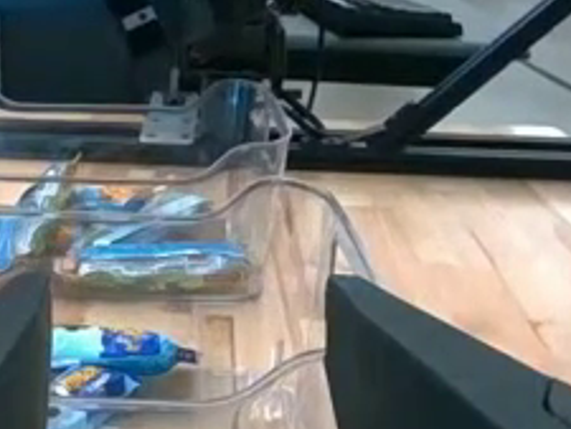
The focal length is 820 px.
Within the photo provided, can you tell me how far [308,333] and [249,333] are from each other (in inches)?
1.11

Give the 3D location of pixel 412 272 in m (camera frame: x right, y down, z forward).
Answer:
(0.065, 0.031, 0.471)

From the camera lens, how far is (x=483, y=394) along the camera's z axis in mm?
78

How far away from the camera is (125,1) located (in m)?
0.552

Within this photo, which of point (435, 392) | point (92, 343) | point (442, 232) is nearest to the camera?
point (435, 392)

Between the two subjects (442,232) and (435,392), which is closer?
(435,392)

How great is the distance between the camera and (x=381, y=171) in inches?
24.91

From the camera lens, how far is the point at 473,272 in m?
0.477

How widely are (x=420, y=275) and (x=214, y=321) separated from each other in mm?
123

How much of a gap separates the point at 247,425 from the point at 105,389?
2.46 inches

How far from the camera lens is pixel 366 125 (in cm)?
69.2

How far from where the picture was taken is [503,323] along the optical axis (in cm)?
43.0

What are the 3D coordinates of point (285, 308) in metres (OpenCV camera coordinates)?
(-0.002, 0.047, 0.426)

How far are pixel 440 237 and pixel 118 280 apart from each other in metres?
0.197

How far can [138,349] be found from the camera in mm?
372

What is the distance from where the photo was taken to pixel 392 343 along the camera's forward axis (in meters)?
0.090

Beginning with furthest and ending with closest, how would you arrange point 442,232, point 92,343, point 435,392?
point 442,232 → point 92,343 → point 435,392

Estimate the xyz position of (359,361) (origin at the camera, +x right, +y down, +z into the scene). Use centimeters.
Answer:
(0.8, 1.7, 9.8)

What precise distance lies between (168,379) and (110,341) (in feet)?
0.107

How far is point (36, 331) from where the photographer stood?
88 mm

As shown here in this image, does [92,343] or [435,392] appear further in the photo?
[92,343]

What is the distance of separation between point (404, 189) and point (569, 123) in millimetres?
234
